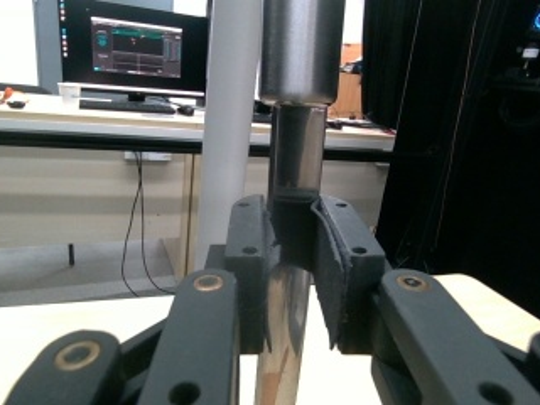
Give the depth of the spot at pixel (338, 194) relative to the camera. Use feet. Digits only. Answer: 5.9
Give me the range from the camera to the spot at pixel (306, 115). Use feet. Digits only. Answer: 0.3
In this image, which is closer: the spot at pixel (348, 113) or the spot at pixel (333, 233)? Answer: spot at pixel (333, 233)
What depth would a depth sensor at the camera report for the spot at pixel (26, 117)? Use feet. Digits only. Answer: 3.7
Ranking the spot at pixel (39, 167) and the spot at pixel (378, 127) by distance from the camera, which comes out farther? Answer: spot at pixel (378, 127)
